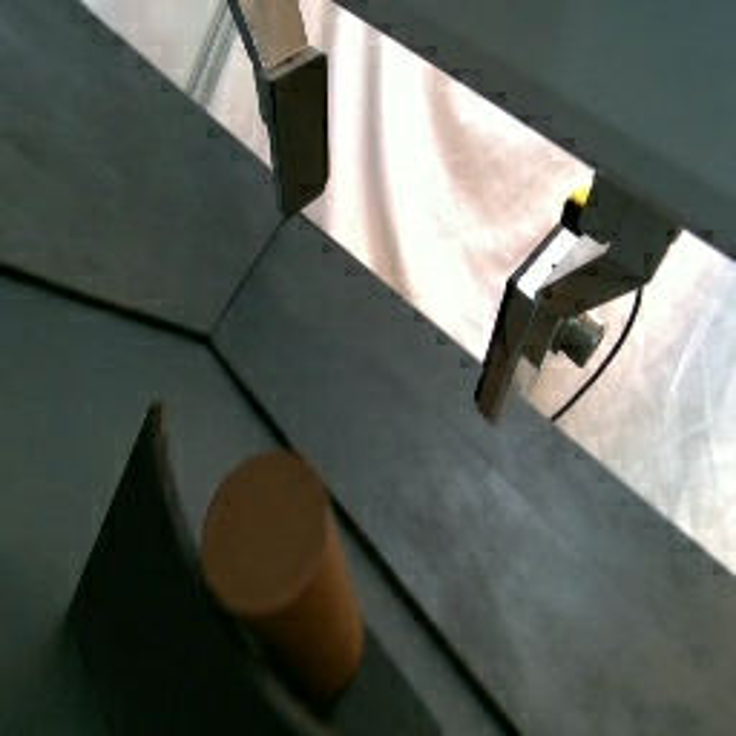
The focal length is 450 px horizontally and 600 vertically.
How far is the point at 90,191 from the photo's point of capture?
1.286 ft

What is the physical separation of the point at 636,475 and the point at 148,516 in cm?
48.2

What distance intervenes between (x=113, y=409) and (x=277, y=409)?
16.1cm

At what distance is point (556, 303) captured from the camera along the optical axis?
104mm

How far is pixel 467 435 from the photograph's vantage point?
42.0 cm

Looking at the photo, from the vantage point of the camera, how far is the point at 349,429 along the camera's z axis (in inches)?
16.59

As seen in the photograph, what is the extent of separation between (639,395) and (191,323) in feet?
1.591

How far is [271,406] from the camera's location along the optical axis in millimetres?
437

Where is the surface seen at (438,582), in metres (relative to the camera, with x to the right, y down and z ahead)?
(0.061, 0.121, 0.343)

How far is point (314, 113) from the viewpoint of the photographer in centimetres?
13.7

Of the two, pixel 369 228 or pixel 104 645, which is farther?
pixel 369 228

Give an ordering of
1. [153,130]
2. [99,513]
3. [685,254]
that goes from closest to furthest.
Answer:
[99,513] → [153,130] → [685,254]

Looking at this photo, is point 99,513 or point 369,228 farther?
point 369,228

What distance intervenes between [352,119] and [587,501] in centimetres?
54.8

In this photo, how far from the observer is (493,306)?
57.1 cm

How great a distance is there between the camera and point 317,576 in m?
0.132

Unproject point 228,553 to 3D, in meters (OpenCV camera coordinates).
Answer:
(-0.039, 0.041, 0.135)

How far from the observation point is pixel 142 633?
0.499 ft

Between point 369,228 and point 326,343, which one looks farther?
point 369,228

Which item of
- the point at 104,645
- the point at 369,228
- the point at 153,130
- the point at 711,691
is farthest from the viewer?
the point at 369,228

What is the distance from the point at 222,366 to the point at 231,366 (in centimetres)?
1.9

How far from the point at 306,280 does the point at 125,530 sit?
40.1 centimetres

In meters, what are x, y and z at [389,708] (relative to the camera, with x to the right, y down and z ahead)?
(0.014, 0.114, 0.201)
